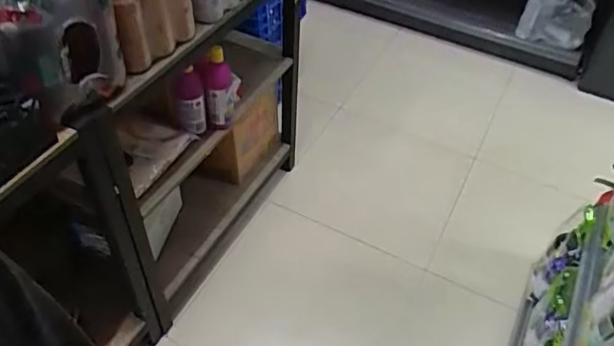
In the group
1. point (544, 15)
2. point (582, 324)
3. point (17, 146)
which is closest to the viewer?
point (17, 146)

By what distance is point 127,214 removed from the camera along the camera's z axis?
1.128 meters

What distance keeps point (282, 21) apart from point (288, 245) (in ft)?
2.367

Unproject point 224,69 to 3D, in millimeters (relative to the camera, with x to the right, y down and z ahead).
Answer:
(-192, -240, 1261)

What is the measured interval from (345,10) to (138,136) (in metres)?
1.692

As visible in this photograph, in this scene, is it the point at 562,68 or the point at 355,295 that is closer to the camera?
the point at 355,295

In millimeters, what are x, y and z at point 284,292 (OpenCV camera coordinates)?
(-75, 391, 1778)

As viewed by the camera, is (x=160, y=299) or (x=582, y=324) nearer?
(x=582, y=324)

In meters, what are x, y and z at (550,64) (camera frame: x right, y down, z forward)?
(1.185, -0.528, 2.634)

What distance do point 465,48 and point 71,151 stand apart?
210.3 cm

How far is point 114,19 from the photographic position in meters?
0.904

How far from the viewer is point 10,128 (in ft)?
2.581

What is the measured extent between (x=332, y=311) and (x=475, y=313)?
0.479 metres

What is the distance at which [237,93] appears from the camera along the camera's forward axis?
136.5 cm

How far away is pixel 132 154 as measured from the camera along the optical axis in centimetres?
126.8

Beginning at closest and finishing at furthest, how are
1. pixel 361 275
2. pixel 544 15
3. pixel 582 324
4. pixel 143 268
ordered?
pixel 582 324 < pixel 143 268 < pixel 361 275 < pixel 544 15

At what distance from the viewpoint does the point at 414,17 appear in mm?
2415

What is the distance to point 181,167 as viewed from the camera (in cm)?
134.3

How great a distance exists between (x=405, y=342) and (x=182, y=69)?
1.190 meters

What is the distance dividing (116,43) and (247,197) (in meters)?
0.891

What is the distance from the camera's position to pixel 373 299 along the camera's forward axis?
184.1 centimetres

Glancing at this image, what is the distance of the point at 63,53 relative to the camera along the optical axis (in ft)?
2.742

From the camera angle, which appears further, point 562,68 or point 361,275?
point 562,68
